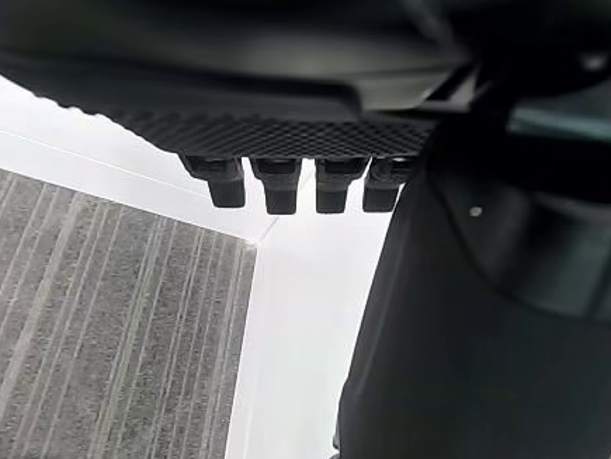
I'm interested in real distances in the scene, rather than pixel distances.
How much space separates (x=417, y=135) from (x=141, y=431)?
590 mm

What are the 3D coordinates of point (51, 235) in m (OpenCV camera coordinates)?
(-0.360, 0.009, 0.588)

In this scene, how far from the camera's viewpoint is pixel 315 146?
74 mm

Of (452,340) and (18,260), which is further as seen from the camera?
(18,260)

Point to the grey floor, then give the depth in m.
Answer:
[49, 322], 0.540 m

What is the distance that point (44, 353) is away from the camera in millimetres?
523

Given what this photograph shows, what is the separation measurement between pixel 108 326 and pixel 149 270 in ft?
0.324

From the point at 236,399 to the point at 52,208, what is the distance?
1.254 ft

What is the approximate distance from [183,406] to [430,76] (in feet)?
1.971

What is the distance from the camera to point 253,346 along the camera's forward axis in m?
0.568

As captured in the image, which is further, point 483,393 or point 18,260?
point 18,260

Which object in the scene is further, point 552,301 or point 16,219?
point 16,219

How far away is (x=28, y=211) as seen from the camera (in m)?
0.590

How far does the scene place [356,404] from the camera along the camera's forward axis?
0.060 metres

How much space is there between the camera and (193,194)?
2.021 feet

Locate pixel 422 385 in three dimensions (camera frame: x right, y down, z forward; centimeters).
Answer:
(1.5, 2.0, 5.1)

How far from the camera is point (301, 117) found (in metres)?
0.059

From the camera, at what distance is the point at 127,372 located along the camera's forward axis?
1.808ft
